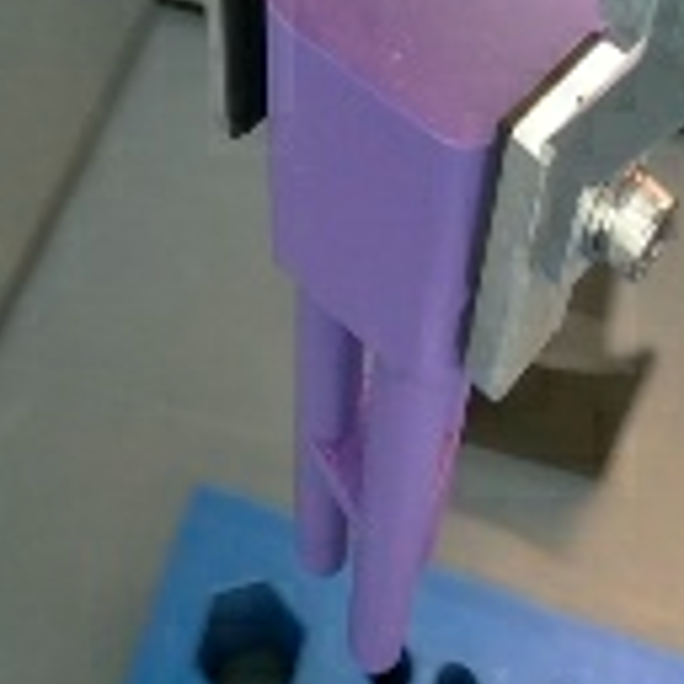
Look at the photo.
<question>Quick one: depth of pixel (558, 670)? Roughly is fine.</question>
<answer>33 centimetres</answer>
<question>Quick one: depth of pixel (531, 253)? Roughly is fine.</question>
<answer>13 centimetres</answer>
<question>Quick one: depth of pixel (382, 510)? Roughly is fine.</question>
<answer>19 centimetres</answer>
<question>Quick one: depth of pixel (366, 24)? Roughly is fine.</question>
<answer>14 centimetres</answer>
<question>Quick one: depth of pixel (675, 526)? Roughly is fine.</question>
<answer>42 centimetres</answer>
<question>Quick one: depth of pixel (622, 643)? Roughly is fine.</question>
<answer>33 centimetres</answer>
